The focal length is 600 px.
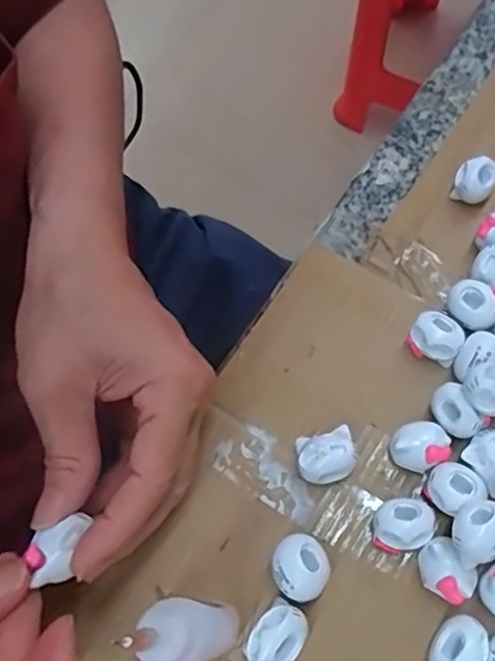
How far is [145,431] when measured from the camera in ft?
0.761

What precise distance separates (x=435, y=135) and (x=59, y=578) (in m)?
0.289

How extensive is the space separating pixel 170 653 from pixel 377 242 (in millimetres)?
210

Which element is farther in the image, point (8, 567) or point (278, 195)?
point (278, 195)

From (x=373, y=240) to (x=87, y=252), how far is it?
142 mm

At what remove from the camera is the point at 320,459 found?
0.257m

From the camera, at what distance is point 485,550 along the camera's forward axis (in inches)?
8.60

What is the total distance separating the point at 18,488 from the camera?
391mm

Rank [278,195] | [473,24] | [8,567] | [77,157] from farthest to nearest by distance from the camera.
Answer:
[278,195], [473,24], [77,157], [8,567]

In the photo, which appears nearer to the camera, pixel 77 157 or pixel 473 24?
pixel 77 157

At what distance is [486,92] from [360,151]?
84.5 centimetres

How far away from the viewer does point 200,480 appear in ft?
0.922

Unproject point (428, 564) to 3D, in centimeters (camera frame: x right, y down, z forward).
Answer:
(7.6, 9.7, 23.6)

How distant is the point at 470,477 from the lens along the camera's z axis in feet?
0.798

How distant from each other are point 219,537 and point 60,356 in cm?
10.4

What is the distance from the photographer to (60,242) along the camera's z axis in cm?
25.7

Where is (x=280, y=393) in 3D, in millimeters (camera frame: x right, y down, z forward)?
(19, 31, 290)

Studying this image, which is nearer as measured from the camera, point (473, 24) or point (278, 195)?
point (473, 24)

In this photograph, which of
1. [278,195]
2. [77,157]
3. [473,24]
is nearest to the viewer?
[77,157]

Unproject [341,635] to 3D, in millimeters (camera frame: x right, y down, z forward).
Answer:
(41, 129, 247)

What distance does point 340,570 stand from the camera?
25.6 cm

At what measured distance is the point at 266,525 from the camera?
10.56 inches

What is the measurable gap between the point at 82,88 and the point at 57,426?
17.3 centimetres
